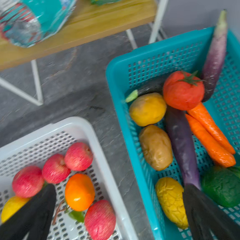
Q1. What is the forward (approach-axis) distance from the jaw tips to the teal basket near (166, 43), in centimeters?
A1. Estimated 24.2cm.

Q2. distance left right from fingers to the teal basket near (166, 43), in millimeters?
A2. 97mm right, roughly.

